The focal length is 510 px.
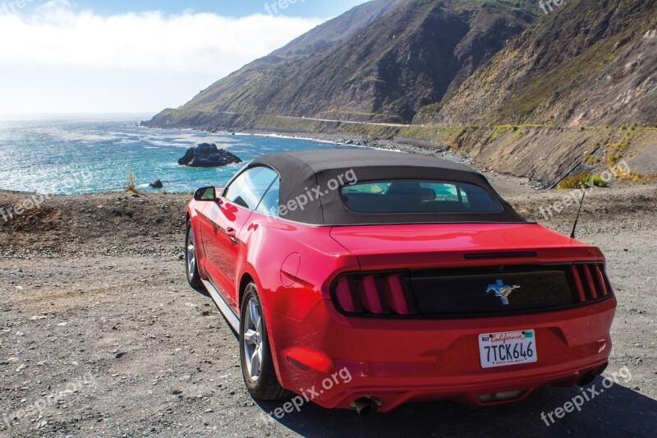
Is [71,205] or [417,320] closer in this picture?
[417,320]

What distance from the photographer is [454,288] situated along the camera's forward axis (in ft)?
8.07

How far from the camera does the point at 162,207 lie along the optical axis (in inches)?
406

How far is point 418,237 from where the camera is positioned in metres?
2.69

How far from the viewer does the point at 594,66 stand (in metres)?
67.8

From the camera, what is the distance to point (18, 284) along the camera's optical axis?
226 inches

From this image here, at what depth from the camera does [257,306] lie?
307 centimetres

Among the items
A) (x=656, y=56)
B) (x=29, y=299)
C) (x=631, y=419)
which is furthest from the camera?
(x=656, y=56)

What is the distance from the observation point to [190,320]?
4645 millimetres

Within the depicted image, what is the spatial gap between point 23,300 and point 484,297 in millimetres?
4637

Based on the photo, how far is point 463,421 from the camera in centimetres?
290

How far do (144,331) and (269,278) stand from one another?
2.01 m

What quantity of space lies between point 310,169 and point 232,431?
1.67 m

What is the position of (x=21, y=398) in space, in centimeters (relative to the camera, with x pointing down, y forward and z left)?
(108, 309, 185)

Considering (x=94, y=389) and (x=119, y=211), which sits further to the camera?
(x=119, y=211)

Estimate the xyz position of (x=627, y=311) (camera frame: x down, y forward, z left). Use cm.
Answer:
(90, 499, -291)

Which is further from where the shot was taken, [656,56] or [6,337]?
[656,56]

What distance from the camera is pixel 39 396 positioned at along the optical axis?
312 centimetres

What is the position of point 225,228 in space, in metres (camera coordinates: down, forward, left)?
(0.08, 3.98, 0.80)

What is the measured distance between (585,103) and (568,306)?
62.1 m

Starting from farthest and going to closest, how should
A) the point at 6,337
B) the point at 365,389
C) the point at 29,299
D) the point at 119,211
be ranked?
the point at 119,211, the point at 29,299, the point at 6,337, the point at 365,389

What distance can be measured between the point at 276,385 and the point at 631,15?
91.7 meters

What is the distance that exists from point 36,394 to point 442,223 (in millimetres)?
2680
